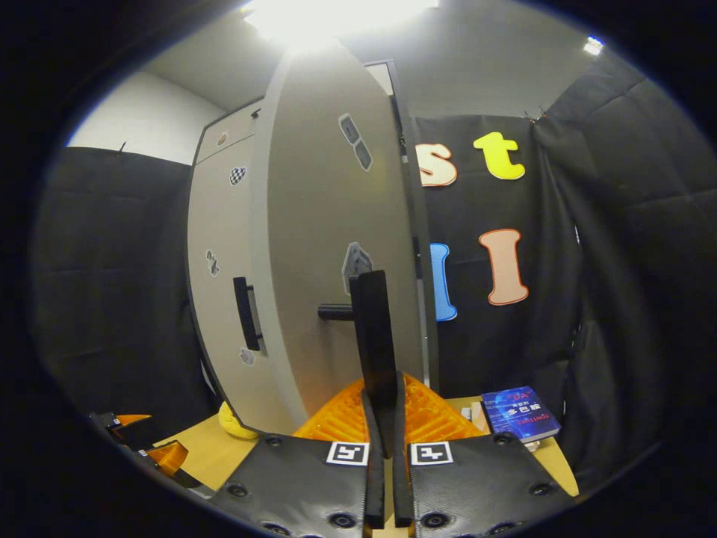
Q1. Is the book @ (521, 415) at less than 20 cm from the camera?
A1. no

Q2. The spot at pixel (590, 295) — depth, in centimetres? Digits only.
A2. 58.8

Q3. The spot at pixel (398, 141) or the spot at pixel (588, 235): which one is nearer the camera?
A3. spot at pixel (398, 141)

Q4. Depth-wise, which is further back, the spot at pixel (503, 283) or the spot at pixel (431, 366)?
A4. spot at pixel (503, 283)

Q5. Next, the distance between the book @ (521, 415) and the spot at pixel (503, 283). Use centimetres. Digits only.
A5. 55.4

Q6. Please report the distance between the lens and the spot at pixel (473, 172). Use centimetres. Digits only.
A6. 82.2

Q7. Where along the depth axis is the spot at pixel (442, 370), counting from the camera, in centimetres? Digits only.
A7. 85.8

